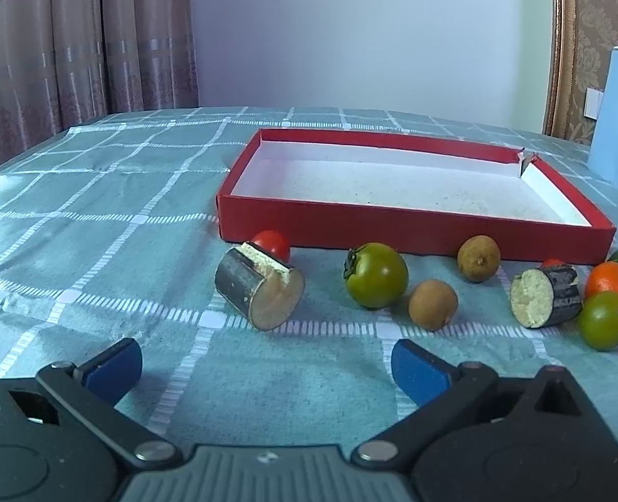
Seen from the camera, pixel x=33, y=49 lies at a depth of 0.643 m.
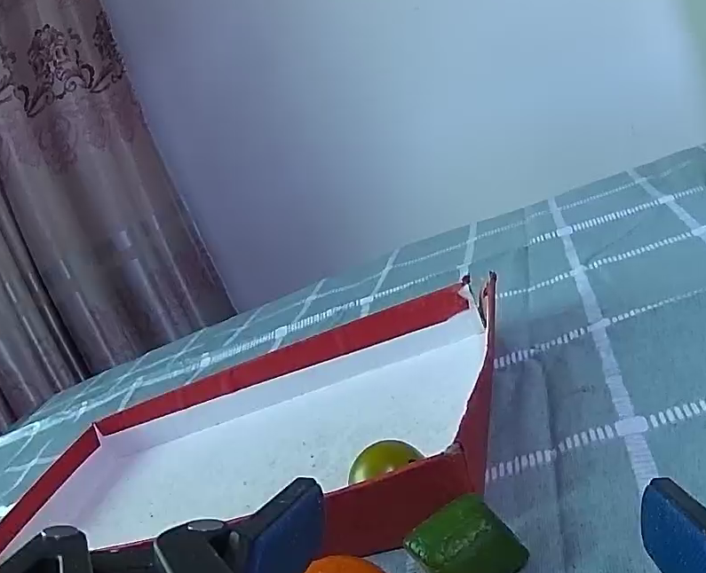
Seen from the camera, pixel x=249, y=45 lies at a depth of 1.309 m.
